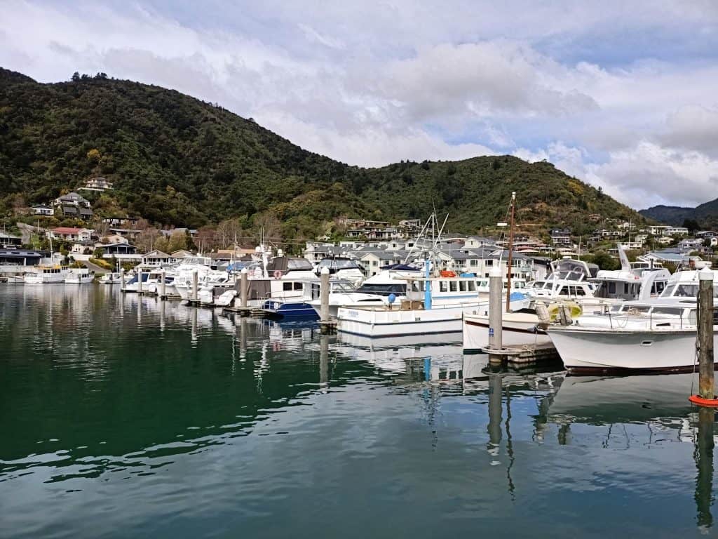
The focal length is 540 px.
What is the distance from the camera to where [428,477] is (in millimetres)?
10758

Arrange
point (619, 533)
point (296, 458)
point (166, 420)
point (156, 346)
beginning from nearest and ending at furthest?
point (619, 533) → point (296, 458) → point (166, 420) → point (156, 346)

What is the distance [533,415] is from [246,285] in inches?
1212

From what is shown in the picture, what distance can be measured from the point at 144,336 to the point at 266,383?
578 inches

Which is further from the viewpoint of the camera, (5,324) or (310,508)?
(5,324)

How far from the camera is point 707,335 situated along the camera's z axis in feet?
49.8

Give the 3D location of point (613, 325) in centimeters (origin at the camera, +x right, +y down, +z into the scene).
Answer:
(918, 203, 1956)

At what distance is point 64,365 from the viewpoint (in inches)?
862

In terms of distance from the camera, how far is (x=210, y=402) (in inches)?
647

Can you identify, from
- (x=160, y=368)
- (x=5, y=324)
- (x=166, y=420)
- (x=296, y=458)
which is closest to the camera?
(x=296, y=458)

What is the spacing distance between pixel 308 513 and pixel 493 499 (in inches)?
133

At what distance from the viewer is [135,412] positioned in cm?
1527

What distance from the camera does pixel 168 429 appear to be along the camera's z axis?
13750 millimetres

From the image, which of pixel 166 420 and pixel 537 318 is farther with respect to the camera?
pixel 537 318

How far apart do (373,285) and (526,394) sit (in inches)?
852

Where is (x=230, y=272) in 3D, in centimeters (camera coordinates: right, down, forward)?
(-1330, 33, 5616)

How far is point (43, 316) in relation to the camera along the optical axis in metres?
40.8

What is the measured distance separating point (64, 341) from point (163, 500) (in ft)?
73.0

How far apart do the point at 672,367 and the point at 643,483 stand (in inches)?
411

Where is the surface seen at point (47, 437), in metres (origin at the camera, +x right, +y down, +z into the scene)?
(-7.53, 4.06, 13.12)

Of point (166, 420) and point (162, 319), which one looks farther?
point (162, 319)

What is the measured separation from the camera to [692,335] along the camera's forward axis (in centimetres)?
1889

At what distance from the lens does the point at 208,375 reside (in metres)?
20.4
